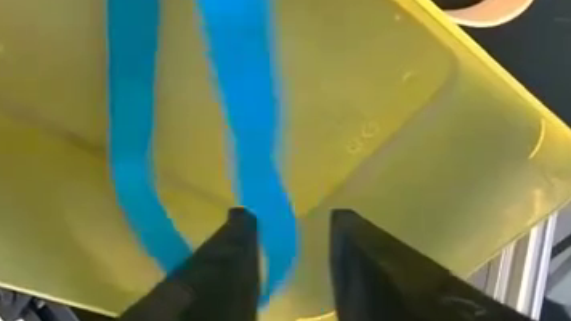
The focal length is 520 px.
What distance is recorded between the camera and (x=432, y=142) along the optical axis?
0.200 metres

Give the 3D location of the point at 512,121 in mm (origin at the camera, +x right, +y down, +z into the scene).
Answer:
(70, -12, 167)

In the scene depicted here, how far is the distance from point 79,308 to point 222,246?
9.2 centimetres

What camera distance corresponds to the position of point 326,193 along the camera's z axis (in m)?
0.235

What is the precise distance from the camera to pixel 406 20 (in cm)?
18.1

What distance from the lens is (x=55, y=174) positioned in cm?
17.7

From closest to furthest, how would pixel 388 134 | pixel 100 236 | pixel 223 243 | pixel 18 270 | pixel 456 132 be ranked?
pixel 223 243 → pixel 18 270 → pixel 100 236 → pixel 456 132 → pixel 388 134

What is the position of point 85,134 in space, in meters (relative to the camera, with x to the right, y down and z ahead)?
(-0.075, -0.010, 0.190)

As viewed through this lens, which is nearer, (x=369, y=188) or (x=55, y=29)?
(x=55, y=29)

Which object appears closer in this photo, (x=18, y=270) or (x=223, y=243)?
(x=223, y=243)

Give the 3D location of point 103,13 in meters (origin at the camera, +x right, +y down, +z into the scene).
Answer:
(-0.059, -0.047, 0.162)

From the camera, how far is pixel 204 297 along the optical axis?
0.068 m

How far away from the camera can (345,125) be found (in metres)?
0.213

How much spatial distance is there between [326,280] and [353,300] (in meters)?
0.138

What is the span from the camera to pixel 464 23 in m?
0.186

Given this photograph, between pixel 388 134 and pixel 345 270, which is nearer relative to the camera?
pixel 345 270

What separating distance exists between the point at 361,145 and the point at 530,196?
0.225 ft

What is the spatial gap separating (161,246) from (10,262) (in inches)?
2.05

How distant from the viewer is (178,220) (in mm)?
204

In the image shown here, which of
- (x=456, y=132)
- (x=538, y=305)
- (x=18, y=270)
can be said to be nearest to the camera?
(x=18, y=270)

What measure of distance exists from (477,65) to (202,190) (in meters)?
0.127

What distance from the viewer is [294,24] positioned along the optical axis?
0.180 metres
